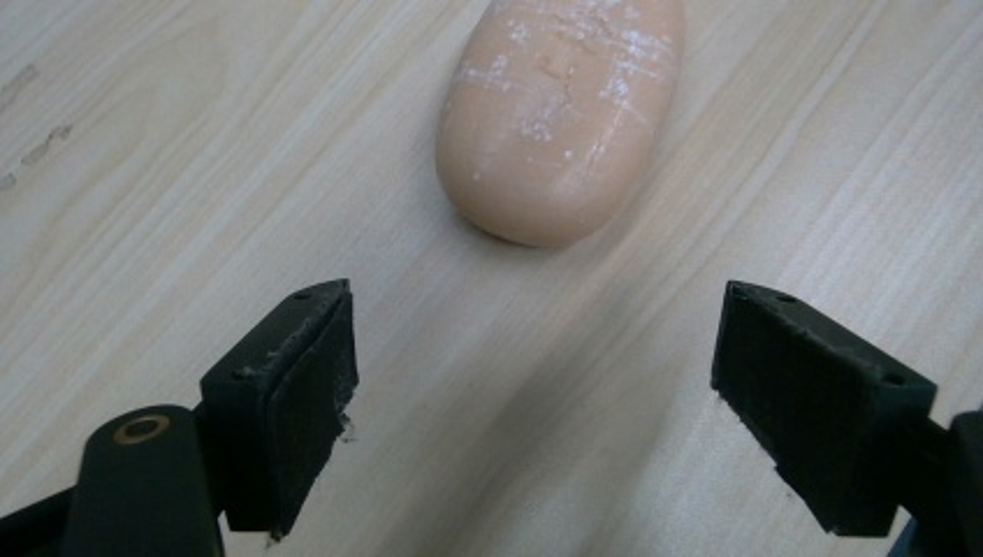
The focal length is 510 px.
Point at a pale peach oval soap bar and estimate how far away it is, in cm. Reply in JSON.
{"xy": [569, 68], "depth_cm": 12.8}
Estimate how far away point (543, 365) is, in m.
0.141
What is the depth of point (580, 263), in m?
0.146
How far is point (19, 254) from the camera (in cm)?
15.6
